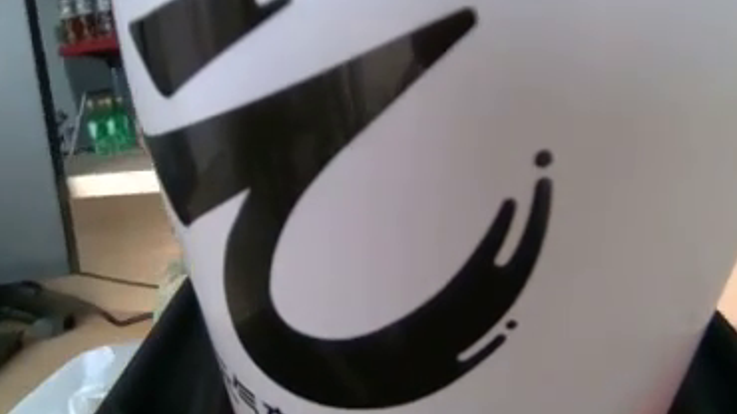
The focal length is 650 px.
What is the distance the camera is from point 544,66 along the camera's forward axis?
4.8 cm

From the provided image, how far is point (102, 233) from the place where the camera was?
0.682 m

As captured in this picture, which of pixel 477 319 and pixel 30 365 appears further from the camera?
pixel 30 365

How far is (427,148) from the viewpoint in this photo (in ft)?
0.171

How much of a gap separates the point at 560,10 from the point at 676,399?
58 mm

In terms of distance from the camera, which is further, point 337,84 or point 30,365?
point 30,365

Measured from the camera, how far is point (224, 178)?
0.059 metres

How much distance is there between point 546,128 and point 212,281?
3.7 cm

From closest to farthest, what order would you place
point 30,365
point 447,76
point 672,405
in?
point 447,76 → point 672,405 → point 30,365

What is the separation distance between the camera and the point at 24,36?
0.541 meters

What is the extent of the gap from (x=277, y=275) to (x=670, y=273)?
3.7cm

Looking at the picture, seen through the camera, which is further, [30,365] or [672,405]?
[30,365]

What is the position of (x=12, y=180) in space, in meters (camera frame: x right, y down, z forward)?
(-0.297, -0.022, 0.546)

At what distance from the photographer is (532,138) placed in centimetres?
5.1

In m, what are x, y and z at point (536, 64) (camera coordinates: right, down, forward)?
(0.012, -0.010, 0.048)

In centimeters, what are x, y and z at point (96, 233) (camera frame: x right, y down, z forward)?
(-28.6, 2.9, 68.5)

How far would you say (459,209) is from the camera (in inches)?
2.13

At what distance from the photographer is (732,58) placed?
5.0cm

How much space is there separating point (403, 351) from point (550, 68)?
0.029m

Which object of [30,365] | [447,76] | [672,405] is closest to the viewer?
[447,76]

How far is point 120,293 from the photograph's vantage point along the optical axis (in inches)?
27.14
